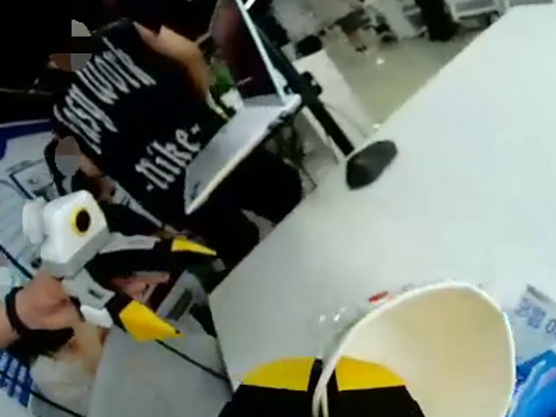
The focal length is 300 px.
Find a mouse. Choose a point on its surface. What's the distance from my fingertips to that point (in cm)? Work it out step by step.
Where the fingertips would meet: pixel (338, 336), depth ≈ 12.8 cm
Mouse: pixel (371, 160), depth ≈ 44.7 cm
Forward = object depth - fingertip depth = 44.7 - 12.8 = 31.9 cm
Right of the fingertips ≈ 7.7 cm
Down from the fingertips ≈ -13.9 cm
Straight-line distance = √(forward² + right² + down²) = √(31.9² + 7.7² + (-13.9)²) = 35.6 cm
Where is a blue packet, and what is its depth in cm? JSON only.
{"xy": [541, 385], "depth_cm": 12.5}
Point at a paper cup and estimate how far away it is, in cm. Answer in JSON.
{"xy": [433, 354], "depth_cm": 12.2}
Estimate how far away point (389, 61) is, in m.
3.068
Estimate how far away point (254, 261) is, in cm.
49.4
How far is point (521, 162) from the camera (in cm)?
29.3
